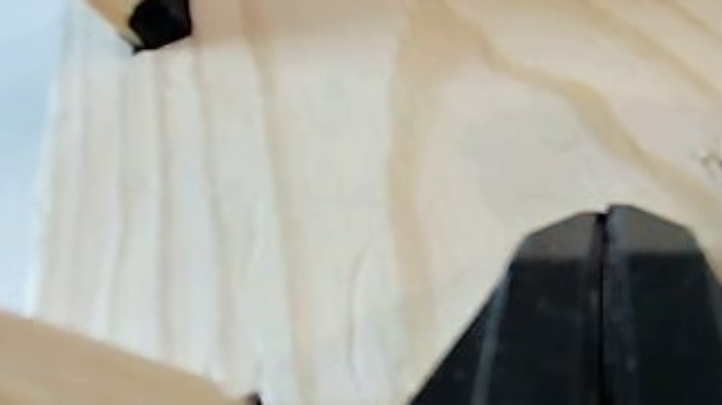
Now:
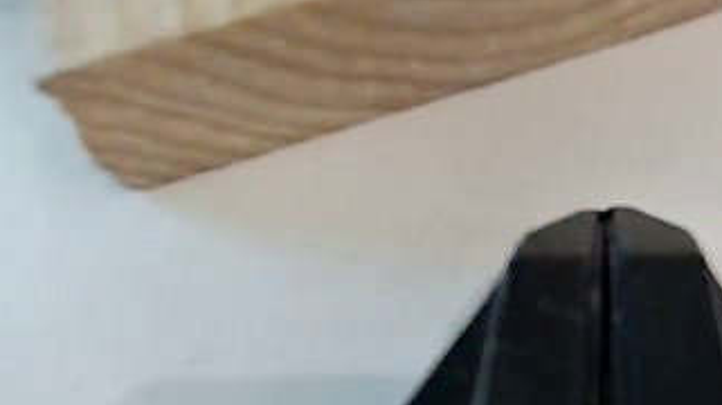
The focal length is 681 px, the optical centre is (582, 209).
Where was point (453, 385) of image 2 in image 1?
on the gripper
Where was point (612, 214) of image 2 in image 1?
on the gripper
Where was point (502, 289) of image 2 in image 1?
on the gripper
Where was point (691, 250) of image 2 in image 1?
on the gripper
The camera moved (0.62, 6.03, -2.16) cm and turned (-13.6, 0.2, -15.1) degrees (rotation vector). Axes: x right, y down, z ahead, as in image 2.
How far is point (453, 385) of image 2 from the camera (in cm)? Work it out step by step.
Match in image 1: it moves with the camera, so can't triangulate
Depth ≈ 6.4 cm
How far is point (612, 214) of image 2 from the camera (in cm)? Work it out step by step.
Match in image 1: it moves with the camera, so can't triangulate
Depth ≈ 8.5 cm
